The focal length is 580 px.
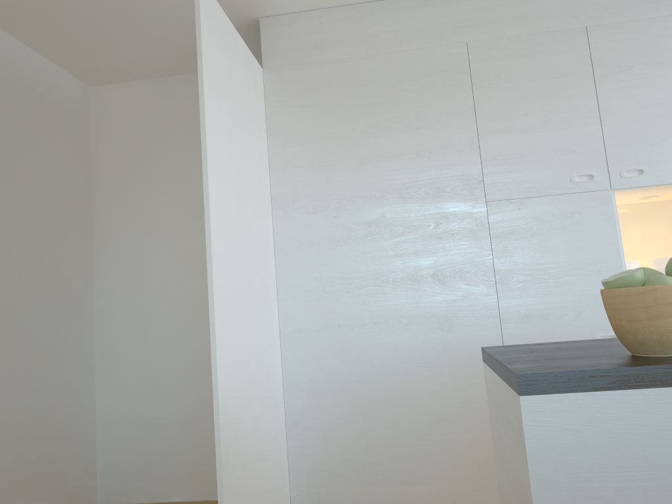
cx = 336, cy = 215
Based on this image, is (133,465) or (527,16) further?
(133,465)

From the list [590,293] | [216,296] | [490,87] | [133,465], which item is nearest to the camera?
[216,296]

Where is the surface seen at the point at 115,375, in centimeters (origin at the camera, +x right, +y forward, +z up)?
(-139, 367, -101)

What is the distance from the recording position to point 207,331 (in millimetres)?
3634

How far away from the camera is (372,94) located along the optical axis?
3.07 metres

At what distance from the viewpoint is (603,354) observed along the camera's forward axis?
1284 millimetres

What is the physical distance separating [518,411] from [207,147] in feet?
4.77

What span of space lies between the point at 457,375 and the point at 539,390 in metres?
1.81

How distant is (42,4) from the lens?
292cm

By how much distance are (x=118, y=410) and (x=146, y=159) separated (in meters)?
1.61

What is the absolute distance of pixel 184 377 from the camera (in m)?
3.61

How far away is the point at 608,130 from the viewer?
288 centimetres

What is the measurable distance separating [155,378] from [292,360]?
3.89 ft

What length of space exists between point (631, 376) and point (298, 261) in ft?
6.82

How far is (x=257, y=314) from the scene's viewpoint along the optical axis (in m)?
2.59

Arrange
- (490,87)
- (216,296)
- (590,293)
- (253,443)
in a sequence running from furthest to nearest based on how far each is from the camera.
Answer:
1. (490,87)
2. (590,293)
3. (253,443)
4. (216,296)

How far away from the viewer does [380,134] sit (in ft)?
9.96

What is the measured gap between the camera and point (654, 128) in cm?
286

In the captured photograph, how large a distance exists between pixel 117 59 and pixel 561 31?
2581mm

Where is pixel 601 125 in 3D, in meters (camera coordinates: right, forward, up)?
(1.32, 2.90, 0.45)

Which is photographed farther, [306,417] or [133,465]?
[133,465]

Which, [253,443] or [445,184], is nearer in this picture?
[253,443]

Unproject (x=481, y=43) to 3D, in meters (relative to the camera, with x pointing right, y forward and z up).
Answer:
(0.76, 3.03, 0.90)
